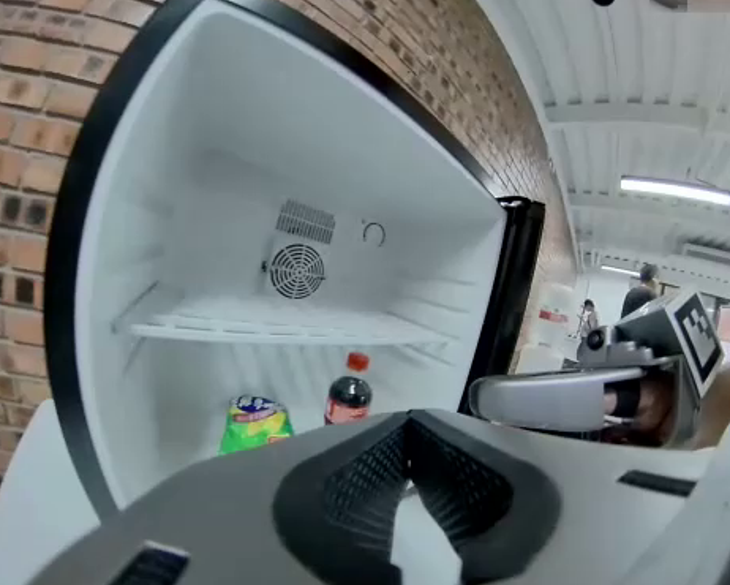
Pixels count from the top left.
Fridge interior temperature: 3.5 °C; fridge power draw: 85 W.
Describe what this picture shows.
A gripper is in front of an open, mostly empty fridge with a bottle of dark drink and a green packet inside, next to a brick wall in a room with a white ceiling.
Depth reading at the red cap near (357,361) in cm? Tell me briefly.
About 29.5 cm from the camera.
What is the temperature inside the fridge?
3.5 °C
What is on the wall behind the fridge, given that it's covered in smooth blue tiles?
It isn't tiled; it's brick.
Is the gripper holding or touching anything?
There is a white object at the gripper's jaws, but it isn't clear whether they are gripping it.
